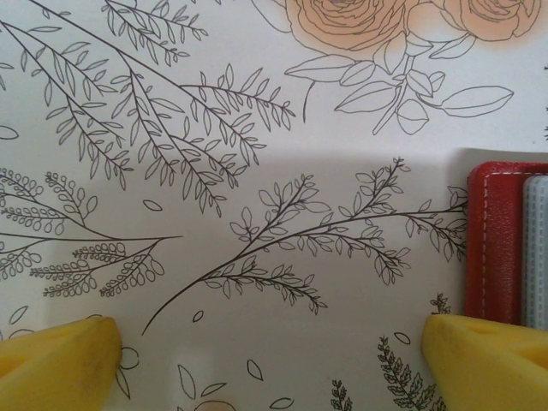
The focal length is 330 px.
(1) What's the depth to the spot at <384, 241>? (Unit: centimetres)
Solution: 9.4cm.
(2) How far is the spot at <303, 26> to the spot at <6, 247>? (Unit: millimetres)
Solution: 106mm.
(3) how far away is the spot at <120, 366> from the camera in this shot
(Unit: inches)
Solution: 3.7in.
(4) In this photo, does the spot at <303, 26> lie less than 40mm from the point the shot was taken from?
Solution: No.
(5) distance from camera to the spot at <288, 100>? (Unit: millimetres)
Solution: 94mm.
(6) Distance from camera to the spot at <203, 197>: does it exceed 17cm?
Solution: No.
